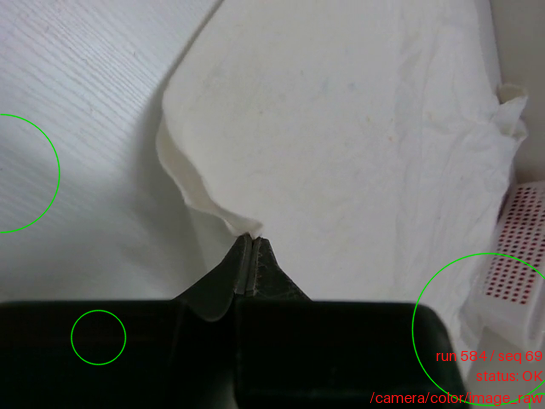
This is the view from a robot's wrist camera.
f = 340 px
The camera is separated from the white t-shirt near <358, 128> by 31.5 centimeters.
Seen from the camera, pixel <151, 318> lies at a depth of 3.3 centimeters.
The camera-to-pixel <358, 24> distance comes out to 28.9 centimeters.
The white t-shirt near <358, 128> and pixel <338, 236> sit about 10.5 centimeters from each other.
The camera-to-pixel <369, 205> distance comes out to 35.3 centimeters.
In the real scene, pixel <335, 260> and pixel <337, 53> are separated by 18.8 centimeters, point to point.
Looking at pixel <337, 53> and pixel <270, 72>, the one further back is pixel <337, 53>.
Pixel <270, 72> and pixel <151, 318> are 22.9 centimeters apart.
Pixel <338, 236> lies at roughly 32.6 centimeters from the camera.
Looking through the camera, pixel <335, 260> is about 32.9 centimeters away.
